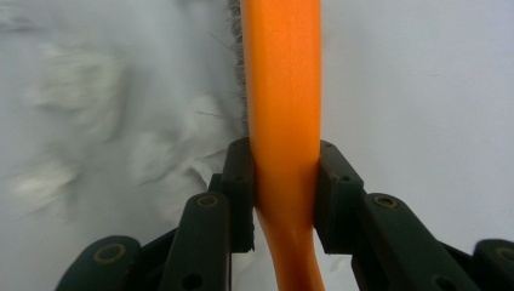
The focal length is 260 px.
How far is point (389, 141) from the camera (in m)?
0.169
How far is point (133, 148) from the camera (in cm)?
14.5
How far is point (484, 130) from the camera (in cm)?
17.8
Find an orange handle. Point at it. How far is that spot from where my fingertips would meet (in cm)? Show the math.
Where the fingertips would meet: pixel (277, 165), depth ≈ 11.2 cm
Orange handle: pixel (280, 22), depth ≈ 7.7 cm
Ahead = object depth - fingertip depth = 7.7 - 11.2 = -3.5 cm
Right of the fingertips ≈ -0.2 cm
Down from the fingertips ≈ -4.5 cm
Straight-line distance = sqrt(ahead^2 + right^2 + down^2) = sqrt((-3.5)^2 + (-0.2)^2 + (-4.5)^2) = 5.7 cm
